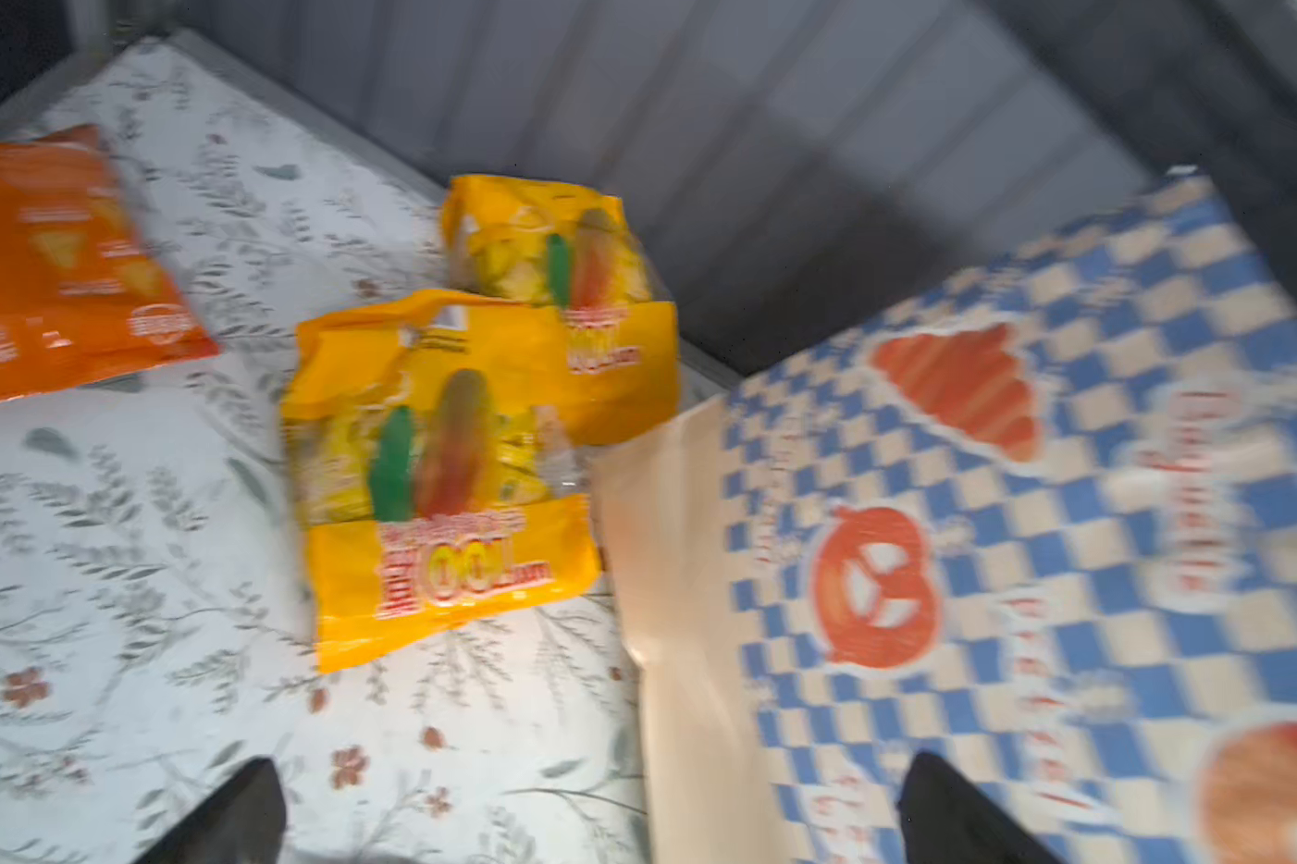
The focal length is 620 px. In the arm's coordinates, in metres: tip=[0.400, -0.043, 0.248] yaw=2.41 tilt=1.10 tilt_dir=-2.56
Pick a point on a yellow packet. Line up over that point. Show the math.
Yellow packet: pixel (438, 495)
Spot straight below the gripper: (334, 845)
Gap right in the picture ≈ 0.010 m
Gap up in the picture ≈ 0.130 m
Picture right, in the arm's axes = (cos(yaw), sin(yaw)) = (cos(2.41), sin(2.41)) = (-0.744, 0.668)
Picture up, in the arm's axes = (-sin(yaw), cos(yaw)) = (-0.668, -0.744)
Move = gap right × picture right + gap up × picture up = 0.010 × (-0.744, 0.668) + 0.130 × (-0.668, -0.744) = (-0.094, -0.090) m
Target = tip + move = (0.400, -0.043) + (-0.094, -0.090) = (0.306, -0.133) m
Length of the move = √((-0.094)² + (-0.090)²) = 0.130 m
Already lined up (within 0.02 m)? 0.130 ≥ 0.02, so no
